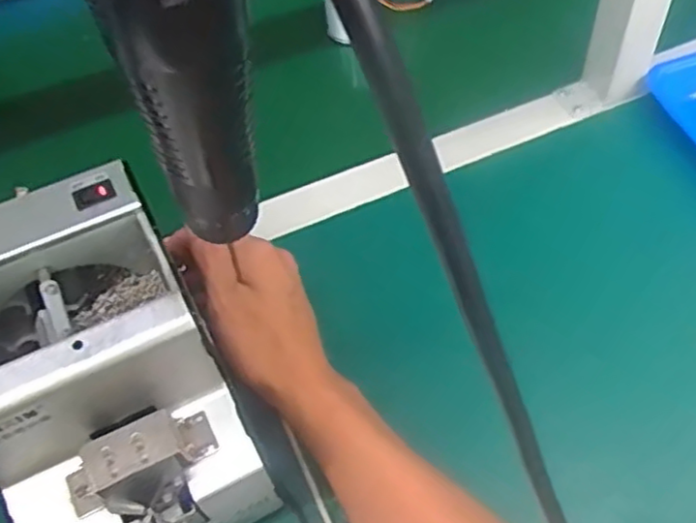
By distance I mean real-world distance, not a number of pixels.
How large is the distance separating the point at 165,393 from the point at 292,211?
24.5 centimetres

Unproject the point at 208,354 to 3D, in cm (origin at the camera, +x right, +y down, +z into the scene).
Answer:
(-7.2, 4.9, 36.4)

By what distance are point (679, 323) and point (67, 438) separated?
0.397 m

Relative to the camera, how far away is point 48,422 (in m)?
0.337

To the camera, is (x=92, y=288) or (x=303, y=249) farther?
(x=303, y=249)

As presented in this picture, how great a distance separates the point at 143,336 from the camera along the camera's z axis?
336mm

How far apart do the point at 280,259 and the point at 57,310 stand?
133 mm

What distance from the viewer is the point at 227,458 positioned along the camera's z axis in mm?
363

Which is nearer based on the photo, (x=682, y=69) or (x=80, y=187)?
(x=80, y=187)

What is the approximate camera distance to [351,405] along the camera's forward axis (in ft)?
1.327

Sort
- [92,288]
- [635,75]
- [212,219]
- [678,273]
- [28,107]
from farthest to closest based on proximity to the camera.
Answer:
[28,107]
[635,75]
[678,273]
[92,288]
[212,219]

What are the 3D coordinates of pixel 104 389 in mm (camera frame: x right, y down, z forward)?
(-117, 63, 341)

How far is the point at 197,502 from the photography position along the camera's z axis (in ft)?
1.163

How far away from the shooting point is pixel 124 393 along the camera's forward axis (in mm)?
349

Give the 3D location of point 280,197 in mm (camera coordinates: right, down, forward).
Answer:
(-55, -53, 576)

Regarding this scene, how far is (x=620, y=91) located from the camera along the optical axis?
59.5 cm

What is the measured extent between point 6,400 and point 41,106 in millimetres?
413

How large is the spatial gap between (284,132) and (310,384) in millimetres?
211

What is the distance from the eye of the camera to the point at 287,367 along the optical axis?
0.415m

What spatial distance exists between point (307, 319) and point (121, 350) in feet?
0.425

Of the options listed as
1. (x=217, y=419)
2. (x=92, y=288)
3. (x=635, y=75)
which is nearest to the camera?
(x=217, y=419)

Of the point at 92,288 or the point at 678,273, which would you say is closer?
the point at 92,288

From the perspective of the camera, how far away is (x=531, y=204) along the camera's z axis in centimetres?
48.5
